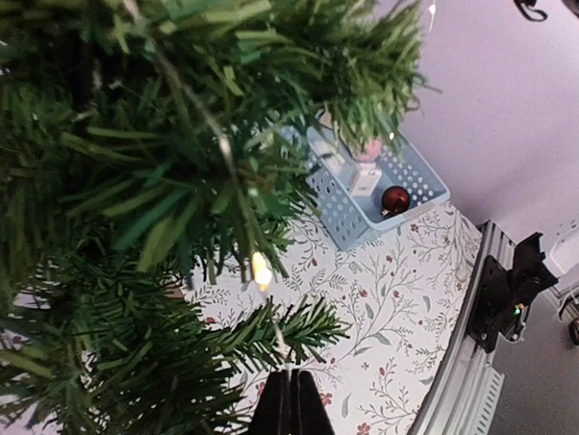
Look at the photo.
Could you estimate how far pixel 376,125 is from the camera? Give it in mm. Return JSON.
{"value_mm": 77}
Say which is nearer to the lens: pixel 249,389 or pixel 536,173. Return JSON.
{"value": "pixel 249,389"}
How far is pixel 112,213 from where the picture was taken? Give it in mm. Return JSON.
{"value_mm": 64}
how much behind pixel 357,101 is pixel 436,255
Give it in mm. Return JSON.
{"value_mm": 448}
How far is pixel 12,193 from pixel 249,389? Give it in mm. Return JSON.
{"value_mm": 312}
